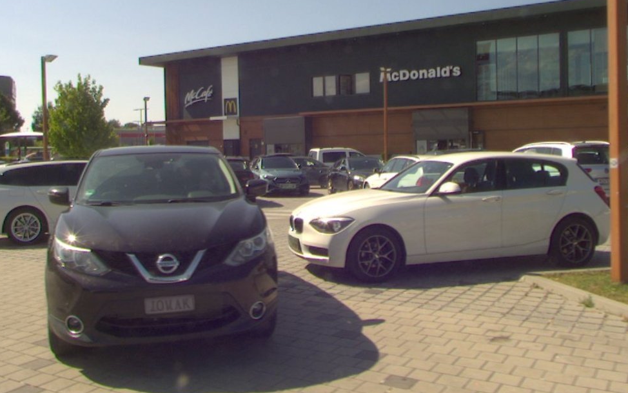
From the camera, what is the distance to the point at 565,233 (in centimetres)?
817

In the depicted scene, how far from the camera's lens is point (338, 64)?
44.9 m

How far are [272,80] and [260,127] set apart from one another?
11.7 feet

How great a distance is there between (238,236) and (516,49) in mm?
37809

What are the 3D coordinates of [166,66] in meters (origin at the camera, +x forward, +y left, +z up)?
(52.91, 12.65, 10.71)

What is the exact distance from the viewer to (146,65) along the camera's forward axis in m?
52.3

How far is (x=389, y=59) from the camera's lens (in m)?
42.9

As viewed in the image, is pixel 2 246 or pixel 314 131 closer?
pixel 2 246

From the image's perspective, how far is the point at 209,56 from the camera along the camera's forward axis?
4845 centimetres

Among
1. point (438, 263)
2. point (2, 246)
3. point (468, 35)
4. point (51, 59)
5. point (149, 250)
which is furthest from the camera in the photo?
point (468, 35)

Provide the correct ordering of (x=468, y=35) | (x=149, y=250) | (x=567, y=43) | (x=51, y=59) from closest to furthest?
(x=149, y=250), (x=51, y=59), (x=567, y=43), (x=468, y=35)

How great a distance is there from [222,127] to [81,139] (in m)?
22.8

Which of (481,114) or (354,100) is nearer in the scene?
(481,114)

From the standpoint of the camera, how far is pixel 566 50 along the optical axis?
37.6 metres

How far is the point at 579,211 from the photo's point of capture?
8.20 metres

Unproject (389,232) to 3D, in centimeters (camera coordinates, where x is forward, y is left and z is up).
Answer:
(772, -90, -41)

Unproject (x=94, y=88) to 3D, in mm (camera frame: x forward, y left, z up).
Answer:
(29154, 10399, 4892)

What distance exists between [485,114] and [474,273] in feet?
111

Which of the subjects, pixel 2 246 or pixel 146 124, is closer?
pixel 2 246

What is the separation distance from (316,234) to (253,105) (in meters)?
42.2

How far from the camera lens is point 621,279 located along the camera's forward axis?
671cm

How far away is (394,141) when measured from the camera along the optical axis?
142 feet

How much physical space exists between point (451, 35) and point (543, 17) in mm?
5850
